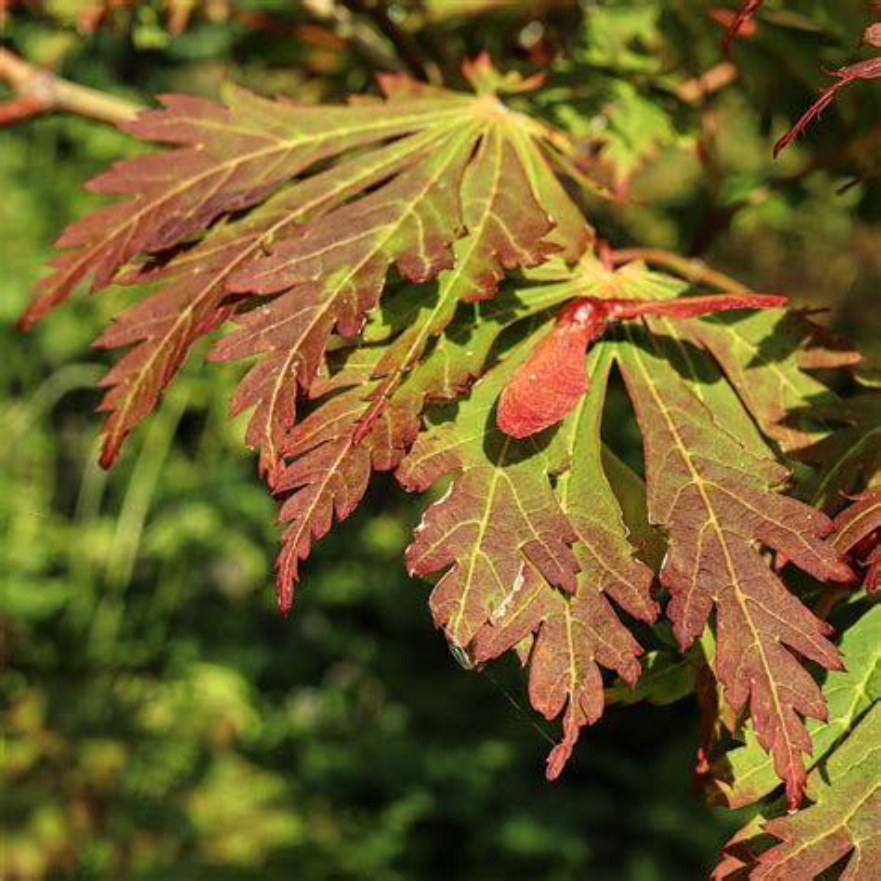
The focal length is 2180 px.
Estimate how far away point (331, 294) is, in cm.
32.0
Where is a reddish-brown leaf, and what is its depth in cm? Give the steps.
Position in the image: (731, 562)
Opposite edges: (642, 335), (798, 800)
Apparent span = sqrt((798 - 642)^2 + (800 - 335)^2) = 490 px
Physical span: about 6.8 cm
Depth = focal length * physical span / apparent span = 2180 * 6.8 / 490 = 30.3 cm
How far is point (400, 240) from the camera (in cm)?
32.8
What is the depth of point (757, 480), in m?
0.31
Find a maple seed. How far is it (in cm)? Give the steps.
Position in the image: (571, 342)
Opposite edges: (497, 413), (772, 294)
Apparent span = sqrt((772 - 497)^2 + (413 - 294)^2) = 300 px
Physical span: about 4.3 cm
Depth = focal length * physical span / apparent span = 2180 * 4.3 / 300 = 31.2 cm
